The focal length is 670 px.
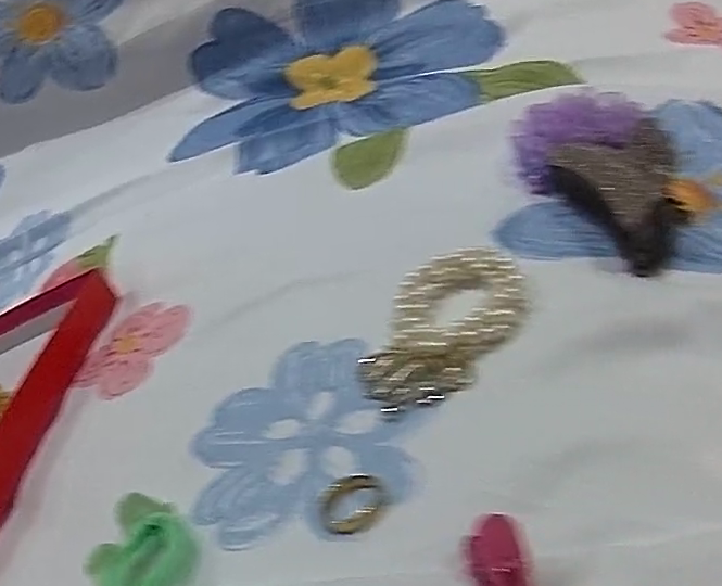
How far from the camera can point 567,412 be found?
22.0cm

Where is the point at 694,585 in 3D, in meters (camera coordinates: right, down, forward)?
(0.092, 0.073, 0.151)

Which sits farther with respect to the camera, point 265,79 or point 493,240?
point 265,79

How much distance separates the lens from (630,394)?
0.713ft

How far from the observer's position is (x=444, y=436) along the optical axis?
233mm

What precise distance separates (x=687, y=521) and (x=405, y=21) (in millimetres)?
489

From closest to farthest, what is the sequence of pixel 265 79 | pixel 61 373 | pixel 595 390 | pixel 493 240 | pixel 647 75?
pixel 595 390 → pixel 493 240 → pixel 61 373 → pixel 647 75 → pixel 265 79

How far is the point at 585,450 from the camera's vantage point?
0.205 metres

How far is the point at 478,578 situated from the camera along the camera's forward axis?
6.73 inches

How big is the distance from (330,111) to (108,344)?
0.249 metres

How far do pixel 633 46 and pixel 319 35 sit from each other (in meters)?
0.269

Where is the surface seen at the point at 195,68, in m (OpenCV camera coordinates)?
(-0.147, -0.217, 0.593)

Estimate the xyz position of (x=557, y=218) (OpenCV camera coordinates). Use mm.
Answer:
(95, -39, 317)

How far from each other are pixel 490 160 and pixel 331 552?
0.257 m

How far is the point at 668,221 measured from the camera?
275mm

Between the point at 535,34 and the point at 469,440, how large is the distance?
390 mm

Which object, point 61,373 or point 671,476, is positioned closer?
point 671,476

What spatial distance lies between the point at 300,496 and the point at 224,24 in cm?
48.3

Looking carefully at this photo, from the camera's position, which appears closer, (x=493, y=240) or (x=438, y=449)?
(x=438, y=449)

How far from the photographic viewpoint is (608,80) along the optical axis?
0.422 meters

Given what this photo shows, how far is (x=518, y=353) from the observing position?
0.252 meters

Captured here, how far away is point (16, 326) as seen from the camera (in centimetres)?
45.3

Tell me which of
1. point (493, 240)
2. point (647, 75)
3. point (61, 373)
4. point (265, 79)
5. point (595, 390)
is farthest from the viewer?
point (265, 79)
